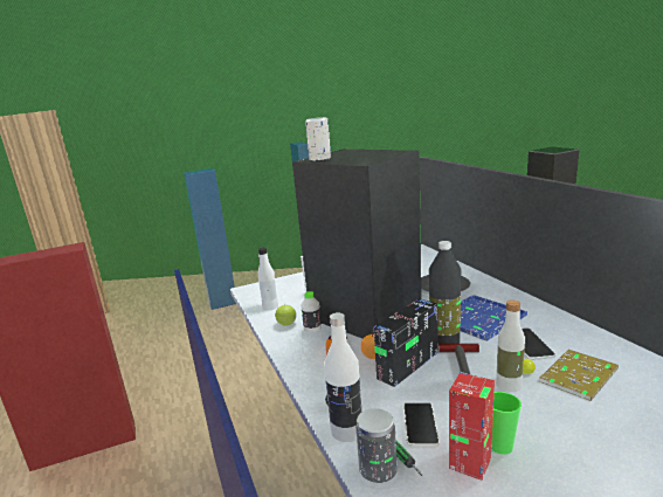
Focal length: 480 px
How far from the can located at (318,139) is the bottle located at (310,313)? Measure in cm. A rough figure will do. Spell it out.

fifty-five centimetres

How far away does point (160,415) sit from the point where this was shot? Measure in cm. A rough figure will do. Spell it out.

two hundred forty-seven centimetres

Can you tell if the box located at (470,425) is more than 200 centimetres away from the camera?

no

